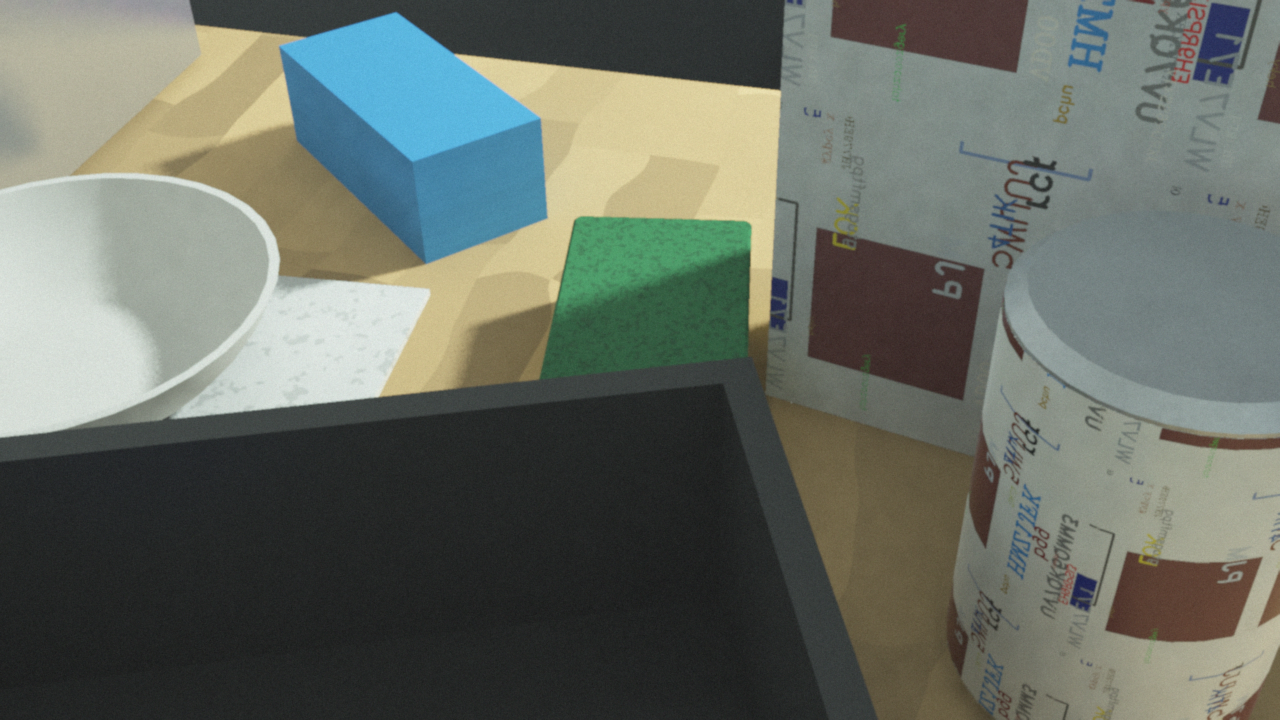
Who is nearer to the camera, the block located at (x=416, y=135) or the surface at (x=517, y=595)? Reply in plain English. The surface at (x=517, y=595) is the nearer one.
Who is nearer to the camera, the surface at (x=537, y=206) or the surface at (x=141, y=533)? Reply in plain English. The surface at (x=141, y=533) is the nearer one.
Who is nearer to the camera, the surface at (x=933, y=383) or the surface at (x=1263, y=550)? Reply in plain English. The surface at (x=1263, y=550) is the nearer one.
